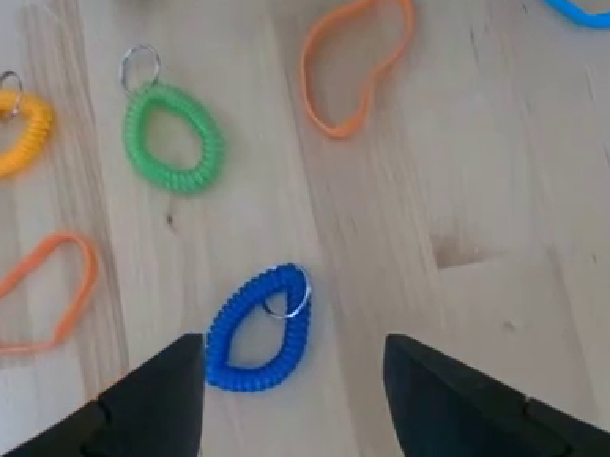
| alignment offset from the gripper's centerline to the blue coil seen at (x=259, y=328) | Left: 0.8 cm and down: 4.7 cm |
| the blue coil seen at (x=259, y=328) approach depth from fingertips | 10.5 cm |
